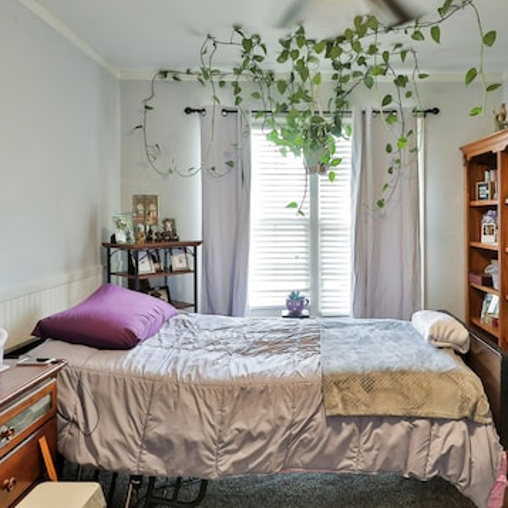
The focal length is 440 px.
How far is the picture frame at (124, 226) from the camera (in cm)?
345.3
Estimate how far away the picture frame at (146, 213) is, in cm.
372.3
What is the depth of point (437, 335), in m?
2.297
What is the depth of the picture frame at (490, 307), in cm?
366.4
